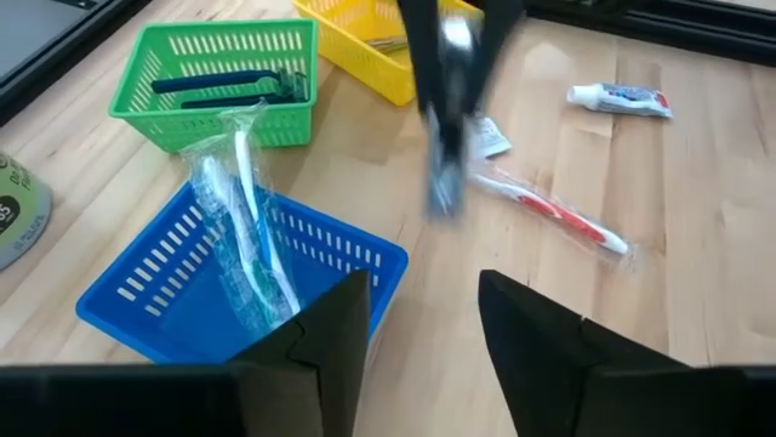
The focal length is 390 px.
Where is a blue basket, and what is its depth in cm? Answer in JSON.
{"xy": [154, 301], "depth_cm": 25.1}
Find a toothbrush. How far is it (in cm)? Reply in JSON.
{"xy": [521, 194], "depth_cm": 31.8}
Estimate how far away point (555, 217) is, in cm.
31.3
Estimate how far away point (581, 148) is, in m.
0.352
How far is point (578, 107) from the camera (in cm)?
37.9
